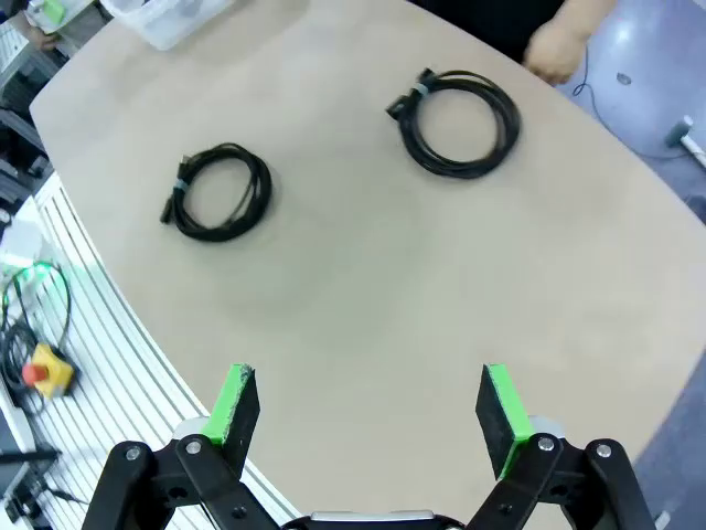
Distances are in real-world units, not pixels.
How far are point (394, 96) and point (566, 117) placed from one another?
23.0cm

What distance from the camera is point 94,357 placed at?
59.9 centimetres

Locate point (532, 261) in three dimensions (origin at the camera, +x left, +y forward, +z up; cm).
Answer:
(-19.4, 40.5, 1.4)

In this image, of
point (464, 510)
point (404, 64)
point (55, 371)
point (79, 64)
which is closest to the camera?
point (464, 510)

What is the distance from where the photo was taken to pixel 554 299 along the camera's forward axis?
39.2cm

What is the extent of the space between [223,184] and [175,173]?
8.2 centimetres

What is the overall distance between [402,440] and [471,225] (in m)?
0.240

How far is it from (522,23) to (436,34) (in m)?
0.163

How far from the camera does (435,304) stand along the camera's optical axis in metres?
0.407

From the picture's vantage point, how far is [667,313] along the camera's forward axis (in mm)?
368

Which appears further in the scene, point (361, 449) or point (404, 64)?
point (404, 64)

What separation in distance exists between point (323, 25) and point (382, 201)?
319mm

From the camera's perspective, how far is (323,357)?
0.408 meters

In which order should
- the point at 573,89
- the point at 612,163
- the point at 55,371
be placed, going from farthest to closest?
the point at 573,89 → the point at 55,371 → the point at 612,163

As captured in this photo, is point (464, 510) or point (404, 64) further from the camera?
point (404, 64)

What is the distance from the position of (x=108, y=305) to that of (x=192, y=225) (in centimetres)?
31.9

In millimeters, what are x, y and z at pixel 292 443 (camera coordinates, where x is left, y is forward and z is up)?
(65, 389, -178)

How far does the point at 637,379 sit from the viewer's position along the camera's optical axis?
0.357 metres

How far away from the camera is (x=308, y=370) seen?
1.333 ft

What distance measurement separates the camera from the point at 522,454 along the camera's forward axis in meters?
0.089

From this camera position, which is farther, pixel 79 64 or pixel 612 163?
pixel 79 64

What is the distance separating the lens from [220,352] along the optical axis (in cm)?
42.2

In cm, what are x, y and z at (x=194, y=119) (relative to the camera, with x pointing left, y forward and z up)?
(23.0, 51.0, 22.1)
